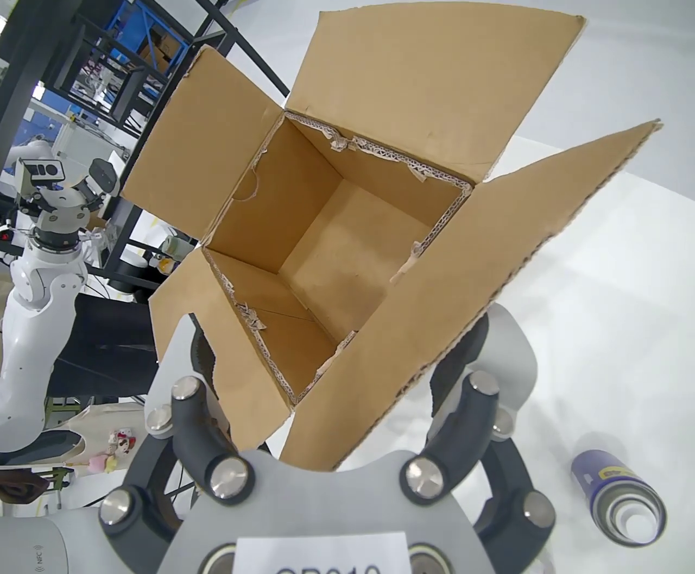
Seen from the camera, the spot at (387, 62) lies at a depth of 24.0 cm.
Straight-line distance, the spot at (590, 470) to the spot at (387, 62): 40.1 cm.
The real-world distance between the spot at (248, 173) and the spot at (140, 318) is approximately 71.4 cm.
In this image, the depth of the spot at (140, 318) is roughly 84.7 cm.
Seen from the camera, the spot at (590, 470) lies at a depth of 19.5 cm.
